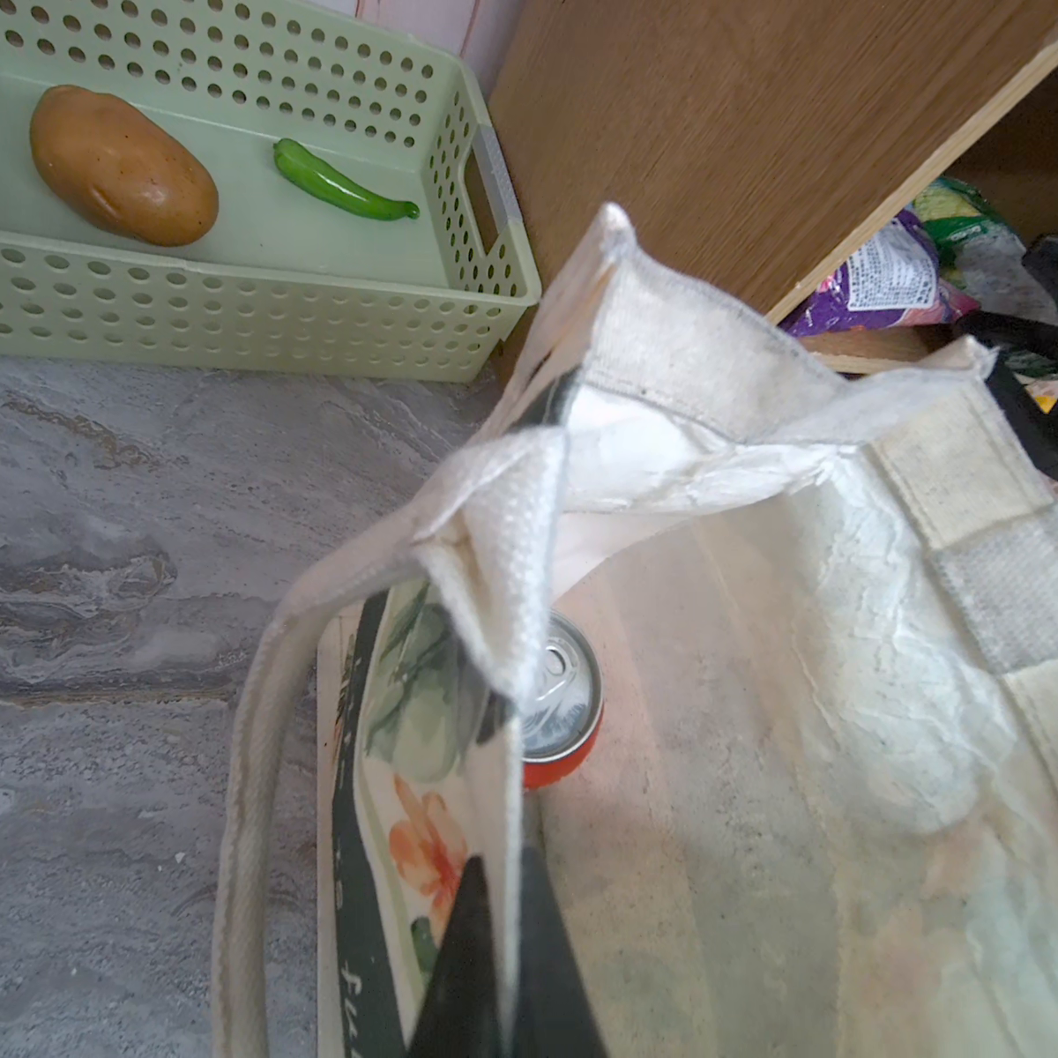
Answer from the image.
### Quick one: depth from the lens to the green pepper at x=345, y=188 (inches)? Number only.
15.9

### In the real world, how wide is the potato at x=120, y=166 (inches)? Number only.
2.4

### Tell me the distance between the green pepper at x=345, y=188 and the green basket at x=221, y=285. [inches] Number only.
6.7

